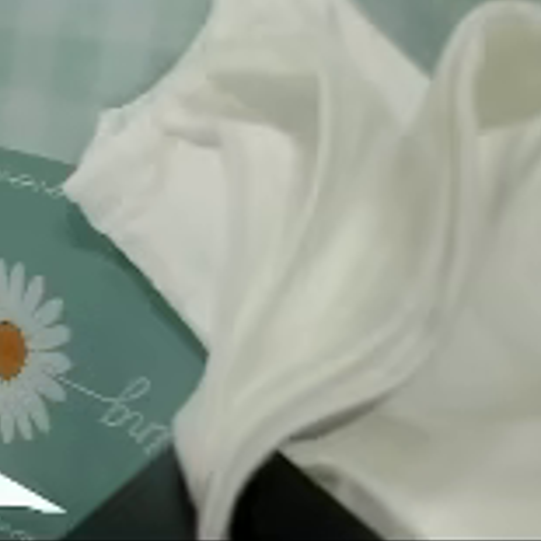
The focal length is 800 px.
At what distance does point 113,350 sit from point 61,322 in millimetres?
43

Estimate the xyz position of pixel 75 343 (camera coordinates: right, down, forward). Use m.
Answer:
(-0.114, 0.043, 0.459)

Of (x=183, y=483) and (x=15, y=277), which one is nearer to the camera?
(x=183, y=483)

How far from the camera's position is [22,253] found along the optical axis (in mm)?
479

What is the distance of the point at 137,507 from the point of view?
5.55 inches

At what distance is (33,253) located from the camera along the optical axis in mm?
476

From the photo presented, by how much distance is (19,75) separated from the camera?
492 mm

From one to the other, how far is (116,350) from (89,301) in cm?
3.4

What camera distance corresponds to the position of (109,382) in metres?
0.45

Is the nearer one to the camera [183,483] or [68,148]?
[183,483]

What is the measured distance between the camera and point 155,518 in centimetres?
13.7

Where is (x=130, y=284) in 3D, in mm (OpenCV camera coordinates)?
(-77, 8, 438)

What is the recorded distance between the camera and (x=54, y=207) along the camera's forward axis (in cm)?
46.8

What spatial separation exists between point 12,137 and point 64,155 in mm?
48

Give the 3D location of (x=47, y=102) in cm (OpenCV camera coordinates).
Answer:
(-13.5, -10.2, 47.9)

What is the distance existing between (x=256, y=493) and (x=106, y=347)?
1.001 ft

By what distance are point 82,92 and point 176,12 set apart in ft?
0.25

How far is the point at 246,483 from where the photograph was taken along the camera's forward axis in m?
0.16

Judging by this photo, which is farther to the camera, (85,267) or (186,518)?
(85,267)

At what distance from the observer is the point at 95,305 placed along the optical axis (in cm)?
45.1

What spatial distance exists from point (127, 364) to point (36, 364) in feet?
0.23
